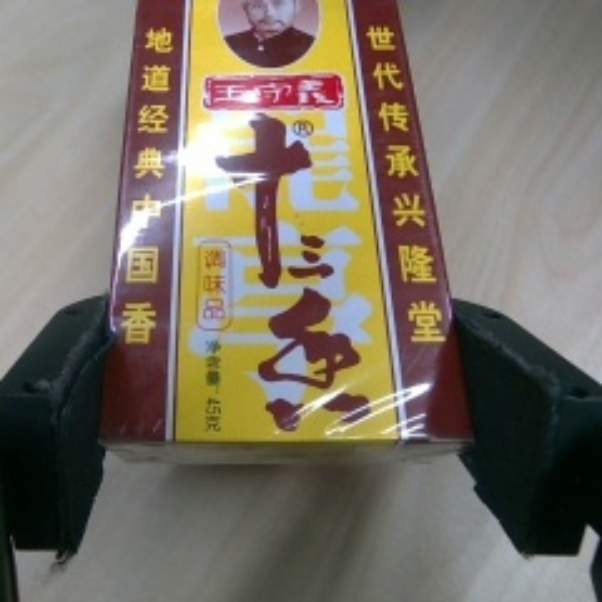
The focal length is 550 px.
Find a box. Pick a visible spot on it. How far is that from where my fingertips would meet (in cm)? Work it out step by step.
Where the fingertips would meet: pixel (277, 332), depth ≈ 11.2 cm
Box: pixel (282, 362), depth ≈ 7.9 cm
Forward = object depth - fingertip depth = 7.9 - 11.2 = -3.3 cm
Right of the fingertips ≈ -0.2 cm
Down from the fingertips ≈ 0.2 cm
Total distance = sqrt(forward^2 + right^2 + down^2) = sqrt((-3.3)^2 + (-0.2)^2 + 0.2^2) = 3.3 cm
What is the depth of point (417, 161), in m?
0.090
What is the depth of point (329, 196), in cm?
8.8
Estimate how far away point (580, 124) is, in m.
0.159
